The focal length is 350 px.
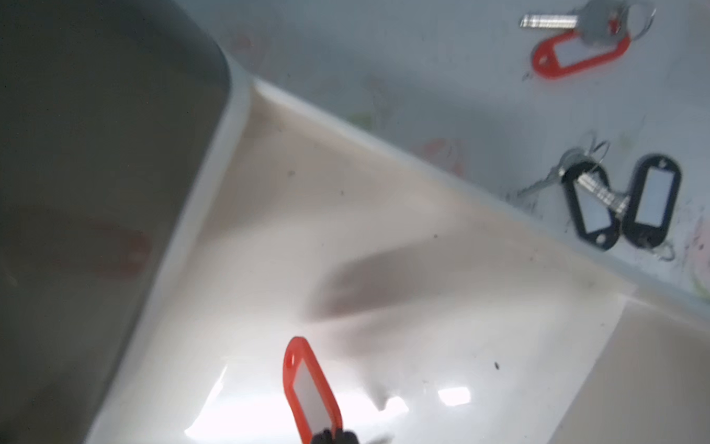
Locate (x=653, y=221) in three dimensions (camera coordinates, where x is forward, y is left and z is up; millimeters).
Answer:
(210, -164, -1)

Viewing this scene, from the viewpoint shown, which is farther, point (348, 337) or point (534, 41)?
point (534, 41)

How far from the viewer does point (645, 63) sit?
0.212 m

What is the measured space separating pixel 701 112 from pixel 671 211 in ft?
0.167

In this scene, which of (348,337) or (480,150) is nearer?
(348,337)

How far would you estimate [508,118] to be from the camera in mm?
219

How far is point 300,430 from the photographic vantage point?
0.464 ft

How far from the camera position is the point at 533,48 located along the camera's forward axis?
218mm

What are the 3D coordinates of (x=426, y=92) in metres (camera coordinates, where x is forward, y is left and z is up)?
(0.224, -0.042, 0.072)

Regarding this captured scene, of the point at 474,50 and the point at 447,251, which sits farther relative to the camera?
the point at 474,50

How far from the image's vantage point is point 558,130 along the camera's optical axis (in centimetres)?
21.7

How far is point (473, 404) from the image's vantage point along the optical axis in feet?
0.502

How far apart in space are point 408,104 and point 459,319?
0.423 ft

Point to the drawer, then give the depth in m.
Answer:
[443, 333], 0.151 m

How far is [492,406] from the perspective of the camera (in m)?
0.153

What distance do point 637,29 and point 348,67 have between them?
0.158m

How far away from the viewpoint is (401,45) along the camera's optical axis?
0.225 meters

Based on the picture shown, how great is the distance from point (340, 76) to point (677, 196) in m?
0.200
